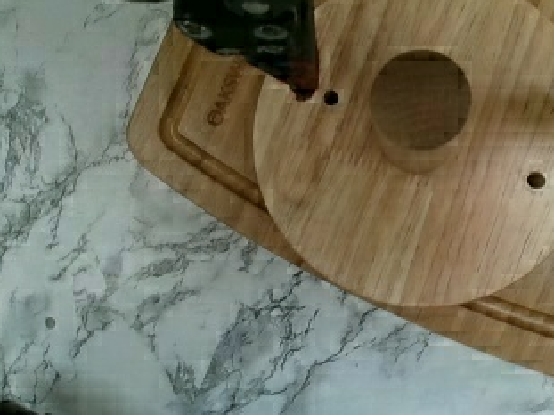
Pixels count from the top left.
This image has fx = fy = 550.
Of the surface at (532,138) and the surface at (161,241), the surface at (161,241) is lower.
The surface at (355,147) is 4 centimetres above the counter.
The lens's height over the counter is 27 centimetres.
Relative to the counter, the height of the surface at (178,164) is 2 centimetres.
